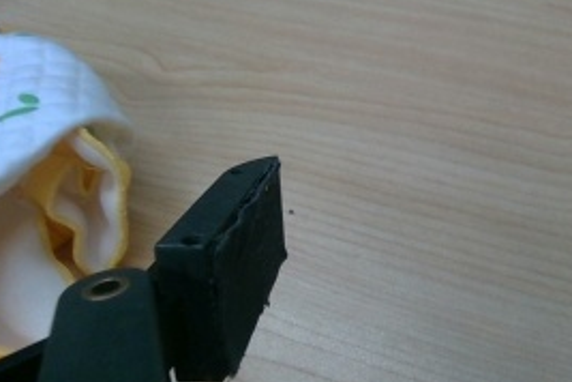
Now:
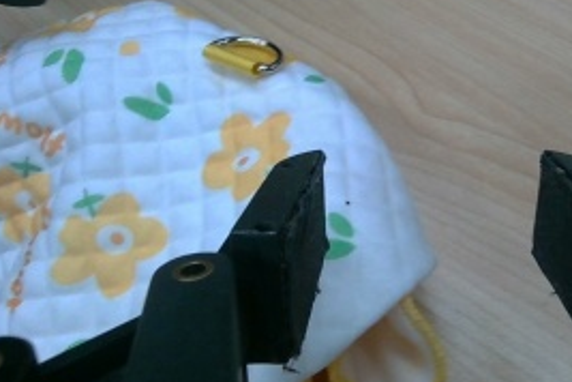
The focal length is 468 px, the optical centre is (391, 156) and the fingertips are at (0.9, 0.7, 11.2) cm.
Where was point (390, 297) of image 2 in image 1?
[63, 126]
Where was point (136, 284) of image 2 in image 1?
out of view
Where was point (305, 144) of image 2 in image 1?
[8, 70]
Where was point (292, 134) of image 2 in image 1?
[0, 66]
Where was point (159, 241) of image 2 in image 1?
out of view
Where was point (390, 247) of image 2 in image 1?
[68, 105]
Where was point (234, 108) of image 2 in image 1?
out of view
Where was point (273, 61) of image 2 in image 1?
out of view
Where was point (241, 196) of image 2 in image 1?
out of view
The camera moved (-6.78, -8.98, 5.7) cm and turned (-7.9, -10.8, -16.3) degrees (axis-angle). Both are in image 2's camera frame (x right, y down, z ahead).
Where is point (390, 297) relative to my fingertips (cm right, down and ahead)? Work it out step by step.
In image 1: (63, 126)
Lens distortion: small
Corrected for the turn = (63, 126) rotated by (7.9, 10.8, 16.3) degrees = (200, -6)
Shift in y = -6 - 297 = -303 px
Pixels from centre = -6 - 156 = -162 px
Depth = (focal length * move down - pixels from centre * move ahead) / shift = (468 * (-8.98) - (-162) * 5.7) / (-303) = (-4202.64 - (-923.4)) / (-303) = -3279.24 / (-303) = 10.8 cm
Right of the camera = (x - centre x) * depth / focal length = (390 - 391) * 10.8 / 468 = 0.0 cm
Down from the camera = (y - centre y) * depth / focal length = (297 - 156) * 10.8 / 468 = 3.3 cm
From the fingertips = (right, down, depth) - fingertips = (0.0, 3.3, 10.8) - (0.9, 0.7, 11.2) = (-0.9, 2.6, -0.4) cm
Between the fingers? no
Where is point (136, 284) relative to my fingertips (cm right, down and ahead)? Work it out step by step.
In image 1: out of view, so can't triangulate
Depth by eye ~ 12.9 cm
Right of the camera = (x - centre x) * depth / focal length = (136 - 391) * 12.9 / 468 = -7.0 cm
Down from the camera = (y - centre y) * depth / focal length = (284 - 156) * 12.9 / 468 = 3.5 cm
From the fingertips = (right, down, depth) - fingertips = (-7.0, 3.5, 12.9) - (0.9, 0.7, 11.2) = (-7.9, 2.8, 1.7) cm
Between the fingers? no
